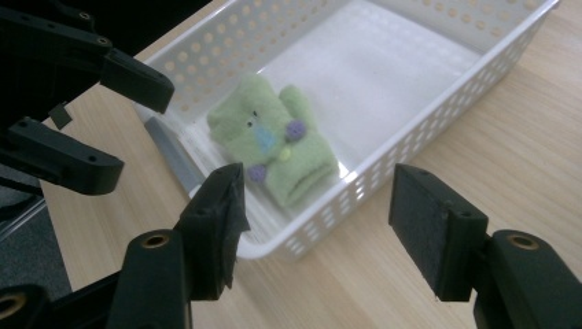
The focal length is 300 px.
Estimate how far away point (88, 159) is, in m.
0.12
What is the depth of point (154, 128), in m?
0.22
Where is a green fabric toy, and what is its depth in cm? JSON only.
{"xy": [261, 124], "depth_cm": 24.1}
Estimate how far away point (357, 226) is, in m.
0.23
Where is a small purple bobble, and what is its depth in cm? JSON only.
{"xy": [295, 126], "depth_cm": 23.2}
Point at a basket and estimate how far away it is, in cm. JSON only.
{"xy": [393, 62], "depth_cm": 30.0}
